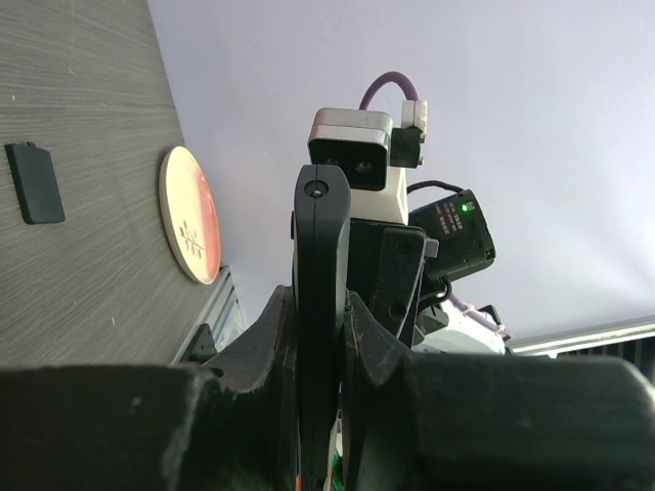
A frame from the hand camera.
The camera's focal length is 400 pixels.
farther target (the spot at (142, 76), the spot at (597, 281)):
the spot at (597, 281)
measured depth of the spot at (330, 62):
0.674m
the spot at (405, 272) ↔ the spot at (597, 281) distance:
0.829m
